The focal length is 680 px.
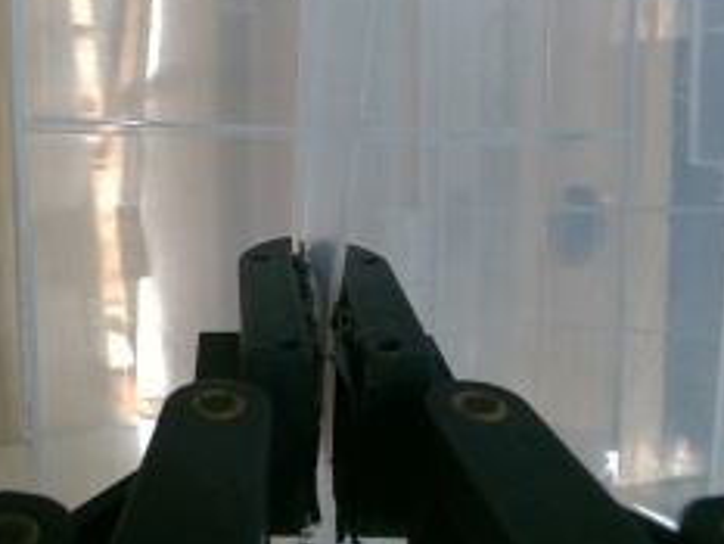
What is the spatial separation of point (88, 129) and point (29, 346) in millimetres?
92

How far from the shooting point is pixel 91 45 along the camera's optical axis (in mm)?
251

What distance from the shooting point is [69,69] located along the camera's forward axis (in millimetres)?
249

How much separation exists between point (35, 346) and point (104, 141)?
8.8 cm

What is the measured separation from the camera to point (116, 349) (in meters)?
0.273

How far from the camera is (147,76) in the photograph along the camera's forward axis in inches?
10.24

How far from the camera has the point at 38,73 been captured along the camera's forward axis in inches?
9.66

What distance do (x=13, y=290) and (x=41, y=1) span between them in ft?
0.375

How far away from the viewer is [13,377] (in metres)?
0.256

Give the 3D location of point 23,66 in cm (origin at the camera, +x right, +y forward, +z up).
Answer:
(-13.1, 24.3, 8.0)

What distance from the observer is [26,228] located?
0.822 feet

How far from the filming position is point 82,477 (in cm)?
27.6

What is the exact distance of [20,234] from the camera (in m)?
0.250

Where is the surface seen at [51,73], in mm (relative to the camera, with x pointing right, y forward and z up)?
(-121, 247, 78)

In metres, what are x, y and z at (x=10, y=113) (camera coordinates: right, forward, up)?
(-0.136, 0.243, 0.062)
